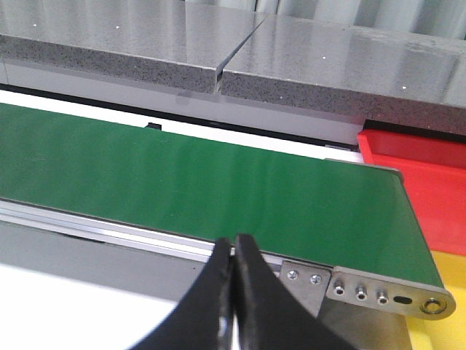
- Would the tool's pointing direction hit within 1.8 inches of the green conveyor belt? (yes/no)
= No.
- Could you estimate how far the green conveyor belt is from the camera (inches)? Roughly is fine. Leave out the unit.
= 12
